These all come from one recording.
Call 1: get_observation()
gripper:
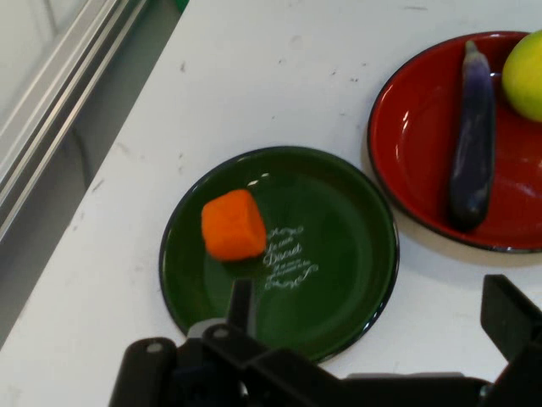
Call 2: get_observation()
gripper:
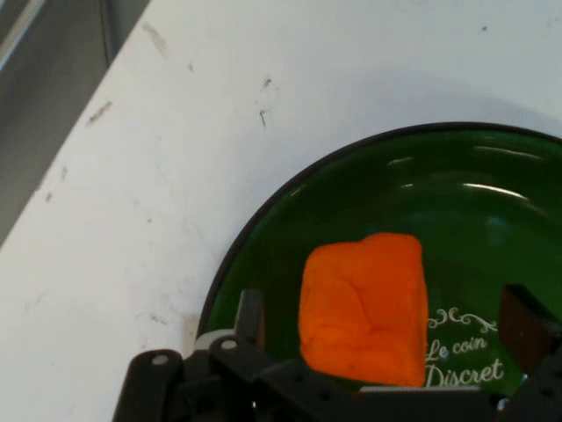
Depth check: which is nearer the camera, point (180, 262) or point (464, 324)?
In the depth comparison of point (180, 262) and point (464, 324), the closer one is point (464, 324).
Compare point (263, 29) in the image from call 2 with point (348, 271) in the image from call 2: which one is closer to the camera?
Of point (263, 29) in the image from call 2 and point (348, 271) in the image from call 2, the one in front from the camera's view is point (348, 271) in the image from call 2.
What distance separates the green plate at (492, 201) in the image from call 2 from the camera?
The green plate at (492, 201) in the image from call 2 sits 248 mm from the camera.
